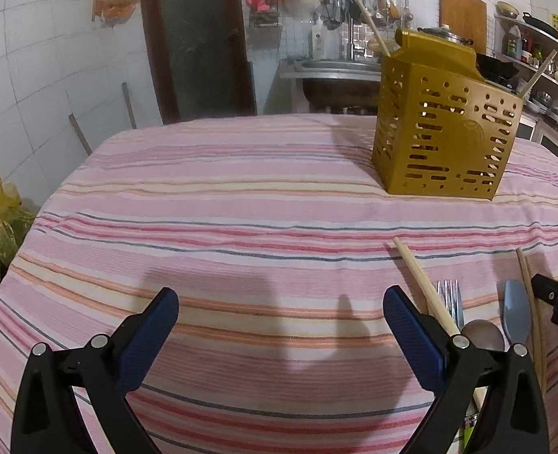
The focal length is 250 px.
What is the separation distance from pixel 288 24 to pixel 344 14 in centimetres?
32.2

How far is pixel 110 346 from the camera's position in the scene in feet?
0.20

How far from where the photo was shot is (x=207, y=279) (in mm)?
164

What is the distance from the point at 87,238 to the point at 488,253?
0.37 meters

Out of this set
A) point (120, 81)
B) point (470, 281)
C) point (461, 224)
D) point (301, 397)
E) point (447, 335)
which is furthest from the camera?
point (120, 81)

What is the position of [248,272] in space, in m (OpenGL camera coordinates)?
(-0.021, -0.031, -0.169)

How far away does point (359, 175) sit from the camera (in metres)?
0.25

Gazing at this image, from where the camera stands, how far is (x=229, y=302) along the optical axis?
5.97 inches

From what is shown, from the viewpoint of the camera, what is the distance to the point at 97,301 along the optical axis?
0.14 meters

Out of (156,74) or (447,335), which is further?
(156,74)

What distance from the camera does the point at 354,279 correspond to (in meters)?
0.16

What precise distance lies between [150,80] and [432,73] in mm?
1688

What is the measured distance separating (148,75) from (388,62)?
1.63m

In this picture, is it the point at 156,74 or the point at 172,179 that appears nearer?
the point at 172,179

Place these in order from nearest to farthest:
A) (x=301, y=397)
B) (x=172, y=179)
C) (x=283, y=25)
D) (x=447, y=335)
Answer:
(x=447, y=335), (x=301, y=397), (x=172, y=179), (x=283, y=25)

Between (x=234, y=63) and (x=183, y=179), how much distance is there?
4.433 ft

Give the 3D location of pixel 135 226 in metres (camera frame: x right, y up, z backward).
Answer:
(-0.133, -0.001, -0.203)

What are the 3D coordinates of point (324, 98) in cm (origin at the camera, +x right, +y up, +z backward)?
(19.6, 54.2, -94.8)

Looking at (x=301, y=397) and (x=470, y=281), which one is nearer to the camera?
(x=301, y=397)

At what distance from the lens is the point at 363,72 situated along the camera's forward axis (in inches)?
31.12

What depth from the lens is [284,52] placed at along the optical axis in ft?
3.85

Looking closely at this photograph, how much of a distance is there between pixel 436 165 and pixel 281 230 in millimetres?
163

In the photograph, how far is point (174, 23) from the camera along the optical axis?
1.02 metres
